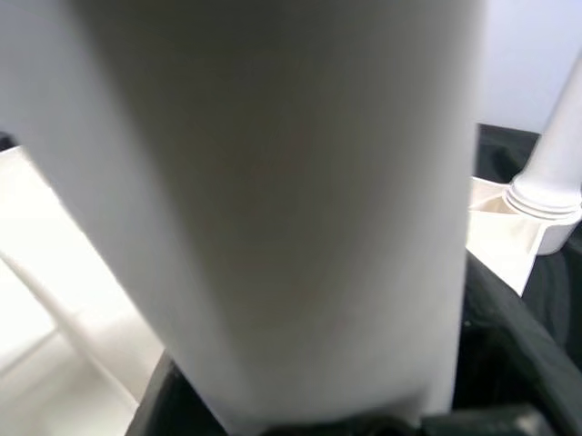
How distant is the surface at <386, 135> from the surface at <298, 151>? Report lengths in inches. 0.5
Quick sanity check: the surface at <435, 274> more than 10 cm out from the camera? nope
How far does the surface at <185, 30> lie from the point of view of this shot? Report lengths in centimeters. 3.9
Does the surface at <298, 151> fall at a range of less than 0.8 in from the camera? nope
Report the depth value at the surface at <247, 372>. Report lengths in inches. 2.4
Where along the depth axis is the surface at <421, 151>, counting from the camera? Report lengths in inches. 2.0
